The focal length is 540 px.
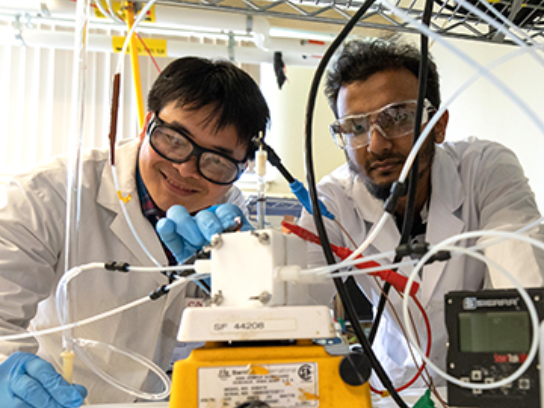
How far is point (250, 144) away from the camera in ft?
4.84

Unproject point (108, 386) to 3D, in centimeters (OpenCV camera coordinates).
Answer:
(-43, 48, 145)

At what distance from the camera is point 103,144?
3268mm

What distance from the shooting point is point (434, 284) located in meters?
1.50

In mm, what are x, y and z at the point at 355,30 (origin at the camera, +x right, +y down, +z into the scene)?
(396, -803, 2548)

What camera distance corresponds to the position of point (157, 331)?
1495 millimetres

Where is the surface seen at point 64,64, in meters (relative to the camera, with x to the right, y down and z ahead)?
(-1.20, -0.81, 3.36)

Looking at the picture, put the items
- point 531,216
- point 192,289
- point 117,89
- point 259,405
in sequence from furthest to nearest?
point 192,289
point 531,216
point 117,89
point 259,405

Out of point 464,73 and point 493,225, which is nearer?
point 493,225

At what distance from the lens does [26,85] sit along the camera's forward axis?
333cm

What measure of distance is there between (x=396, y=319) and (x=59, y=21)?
180cm

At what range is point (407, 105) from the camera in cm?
150

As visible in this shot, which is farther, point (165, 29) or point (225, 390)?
point (165, 29)

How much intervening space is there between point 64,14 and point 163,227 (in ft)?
3.62

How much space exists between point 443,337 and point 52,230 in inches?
42.8

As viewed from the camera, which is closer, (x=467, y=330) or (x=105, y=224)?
(x=467, y=330)

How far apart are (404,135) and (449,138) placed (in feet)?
5.26

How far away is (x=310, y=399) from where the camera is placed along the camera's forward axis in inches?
24.3

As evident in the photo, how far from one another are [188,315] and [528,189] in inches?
44.2

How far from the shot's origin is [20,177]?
1.52 metres

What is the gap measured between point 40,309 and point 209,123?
2.39ft

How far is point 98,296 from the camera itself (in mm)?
1467

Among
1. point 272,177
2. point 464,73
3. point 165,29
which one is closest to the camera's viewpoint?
point 165,29
